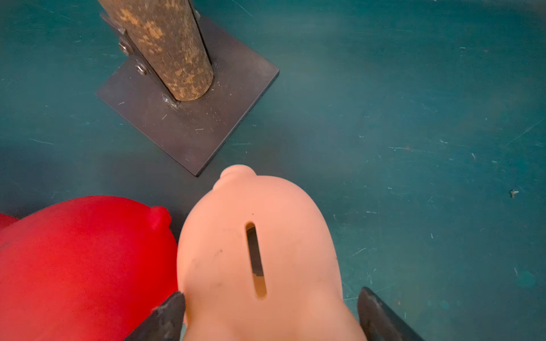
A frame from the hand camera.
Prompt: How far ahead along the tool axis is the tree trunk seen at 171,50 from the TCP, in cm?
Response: ~10.4 centimeters

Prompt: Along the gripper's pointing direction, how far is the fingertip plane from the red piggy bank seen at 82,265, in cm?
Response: ~0.7 centimeters

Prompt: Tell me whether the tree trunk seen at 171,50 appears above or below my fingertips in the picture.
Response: above

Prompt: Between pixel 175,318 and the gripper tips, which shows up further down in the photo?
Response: pixel 175,318

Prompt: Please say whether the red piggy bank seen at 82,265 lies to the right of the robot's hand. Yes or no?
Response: no

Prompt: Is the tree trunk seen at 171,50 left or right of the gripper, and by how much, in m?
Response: 0.074 meters to the left

